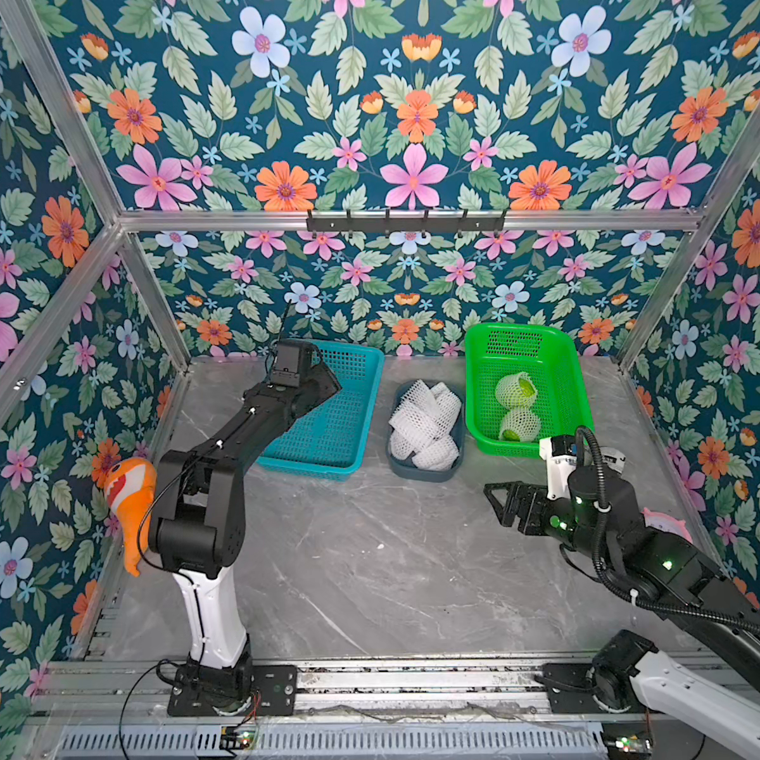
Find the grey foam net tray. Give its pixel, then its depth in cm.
(457, 432), 105.4 cm
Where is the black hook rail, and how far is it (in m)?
(349, 223), 0.932 m
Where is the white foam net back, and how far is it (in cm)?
(422, 422), 103.5 cm
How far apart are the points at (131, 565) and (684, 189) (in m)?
1.291
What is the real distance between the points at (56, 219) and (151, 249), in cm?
22.6
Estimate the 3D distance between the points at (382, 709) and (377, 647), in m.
0.091
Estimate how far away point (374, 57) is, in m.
0.740
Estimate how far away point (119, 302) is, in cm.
99.8
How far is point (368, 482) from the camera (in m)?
0.998
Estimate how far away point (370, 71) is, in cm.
75.5
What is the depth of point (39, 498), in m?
0.776
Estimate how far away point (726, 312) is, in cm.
91.5
